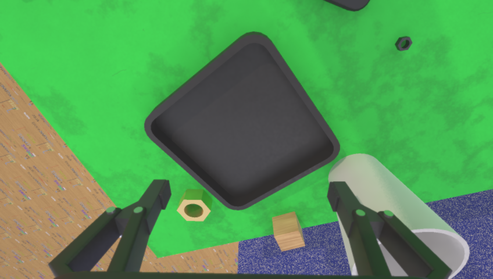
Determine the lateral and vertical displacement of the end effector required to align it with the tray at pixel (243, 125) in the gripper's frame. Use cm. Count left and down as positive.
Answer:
0.5, -1.0
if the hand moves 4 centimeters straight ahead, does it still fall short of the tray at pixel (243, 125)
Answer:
yes
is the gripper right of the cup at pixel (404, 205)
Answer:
no
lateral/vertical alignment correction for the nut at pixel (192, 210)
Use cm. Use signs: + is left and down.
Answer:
6.4, 9.7
